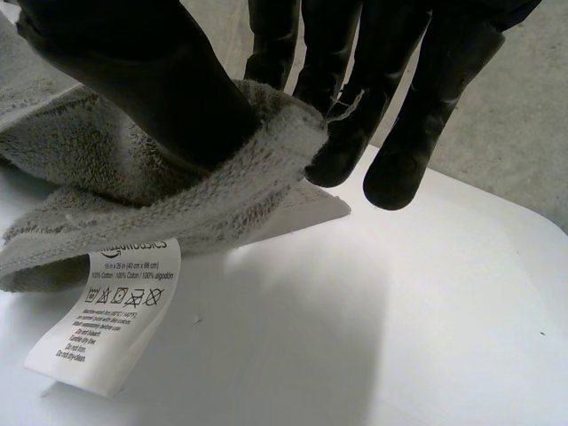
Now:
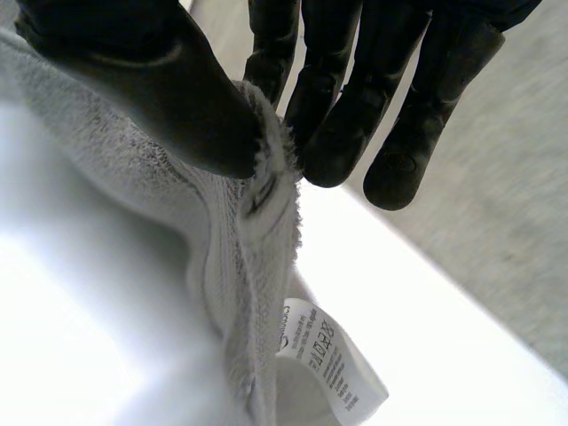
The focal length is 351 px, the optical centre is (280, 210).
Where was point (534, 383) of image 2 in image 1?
[508, 214]
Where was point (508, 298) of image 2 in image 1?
[455, 150]
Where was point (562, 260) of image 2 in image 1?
[493, 87]
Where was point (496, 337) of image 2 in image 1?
[459, 188]
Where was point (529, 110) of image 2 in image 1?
out of view
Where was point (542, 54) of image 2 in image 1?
out of view
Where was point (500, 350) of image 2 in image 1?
[468, 196]
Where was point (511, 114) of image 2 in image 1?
out of view
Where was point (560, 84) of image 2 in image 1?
out of view
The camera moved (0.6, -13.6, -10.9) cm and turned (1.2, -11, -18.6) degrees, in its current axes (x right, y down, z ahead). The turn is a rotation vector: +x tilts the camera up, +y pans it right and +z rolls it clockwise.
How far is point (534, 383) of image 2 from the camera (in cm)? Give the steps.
Same point in image 1: (508, 214)
Lens distortion: small
With the camera's turn undone = (508, 214) rotated by (-1.2, 11, 18.6) degrees = (601, 319)
Parallax in x = 601 - 534 = 67 px
Pixels from centre = 601 - 280 = 321 px
Depth = (focal length * move right - pixels from centre * move ahead) / parallax = (351 * 0.6 - 321 * (-10.9)) / 67 = (210.6 - (-3498.9)) / 67 = 3709.5 / 67 = 55.4 cm
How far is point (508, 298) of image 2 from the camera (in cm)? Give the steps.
Same point in image 1: (455, 150)
Lens distortion: small
With the camera's turn undone = (455, 150) rotated by (-1.2, 11, 18.6) degrees = (559, 228)
Parallax in y = 228 - 298 = -70 px
Pixels from centre = 228 - 210 = 18 px
Depth = (focal length * move down - pixels from centre * move ahead) / parallax = (351 * (-13.6) - 18 * (-10.9)) / (-70) = (-4773.6 - (-196.2)) / (-70) = -4577.4 / (-70) = 65.4 cm
